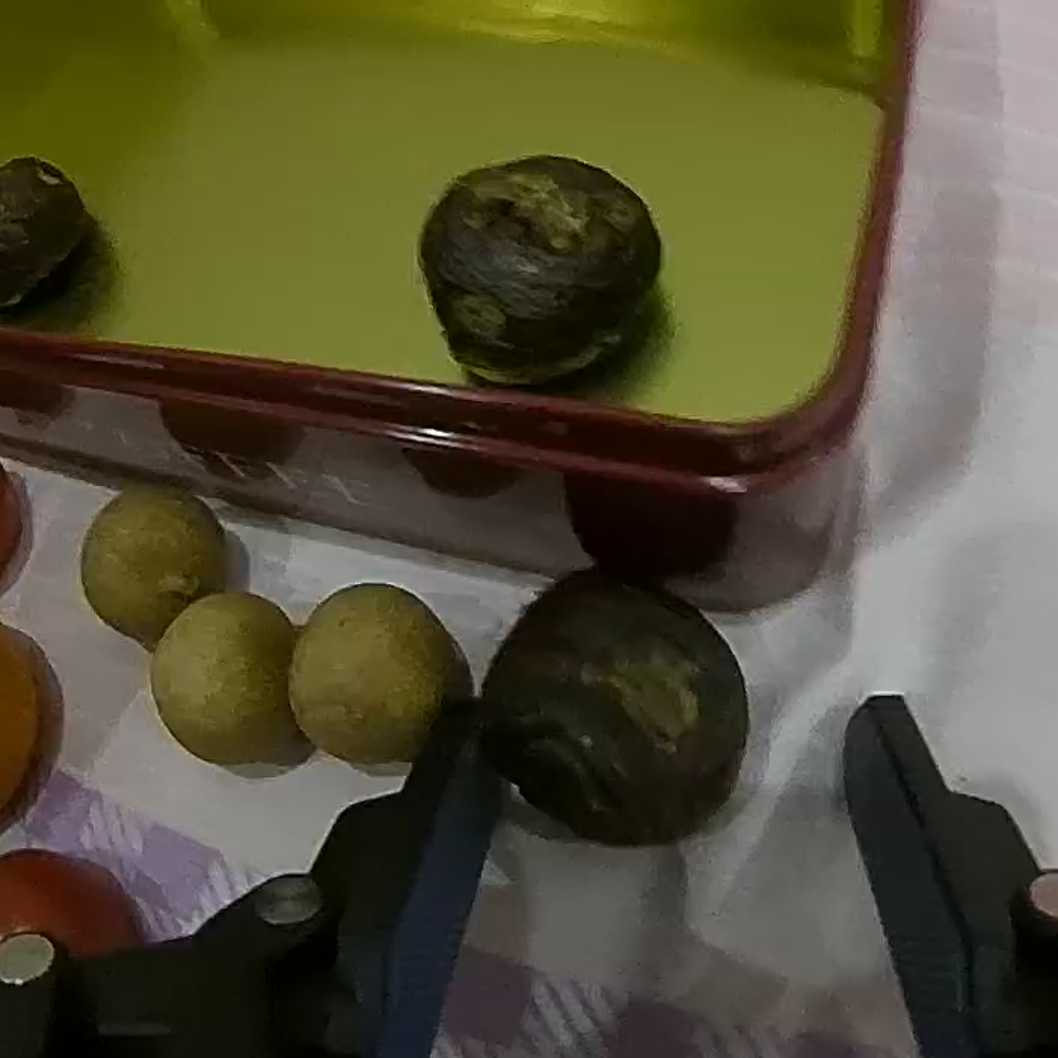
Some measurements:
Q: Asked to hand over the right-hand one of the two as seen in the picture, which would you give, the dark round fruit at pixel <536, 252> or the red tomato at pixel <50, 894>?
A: the dark round fruit
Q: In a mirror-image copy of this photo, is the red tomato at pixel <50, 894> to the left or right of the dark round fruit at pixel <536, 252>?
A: right
